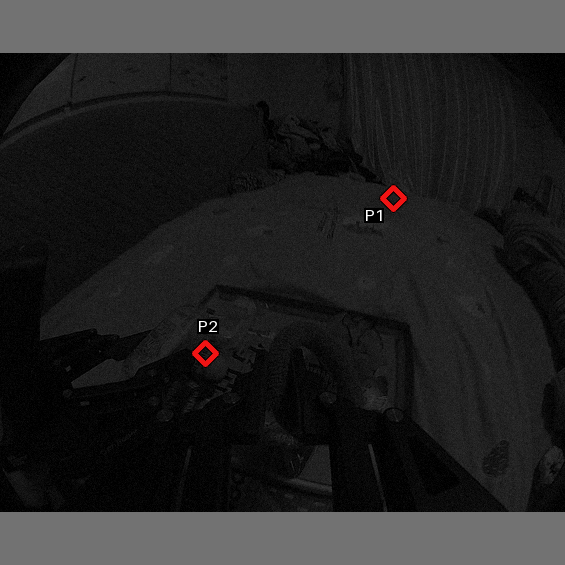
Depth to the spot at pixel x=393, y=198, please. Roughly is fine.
90 cm
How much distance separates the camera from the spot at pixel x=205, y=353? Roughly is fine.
28 cm
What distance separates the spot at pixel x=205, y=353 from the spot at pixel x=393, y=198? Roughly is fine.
109 cm
